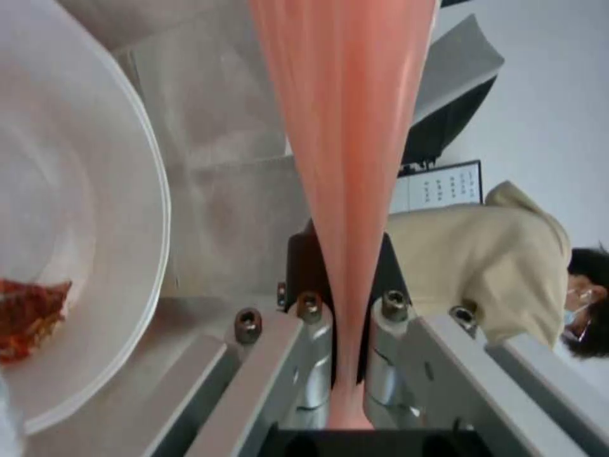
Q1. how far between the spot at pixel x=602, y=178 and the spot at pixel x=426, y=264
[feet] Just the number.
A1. 7.5

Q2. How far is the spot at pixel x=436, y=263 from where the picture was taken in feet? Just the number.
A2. 2.9

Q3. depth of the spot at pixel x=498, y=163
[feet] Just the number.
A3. 7.7

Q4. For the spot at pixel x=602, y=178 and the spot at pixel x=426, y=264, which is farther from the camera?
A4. spot at pixel x=602, y=178

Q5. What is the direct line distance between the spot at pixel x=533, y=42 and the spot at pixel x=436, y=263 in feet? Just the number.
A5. 7.2

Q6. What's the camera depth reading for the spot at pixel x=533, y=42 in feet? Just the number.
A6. 7.3

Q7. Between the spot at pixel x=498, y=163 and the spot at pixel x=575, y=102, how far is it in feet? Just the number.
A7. 1.9

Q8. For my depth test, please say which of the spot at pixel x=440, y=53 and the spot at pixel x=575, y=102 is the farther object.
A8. spot at pixel x=575, y=102

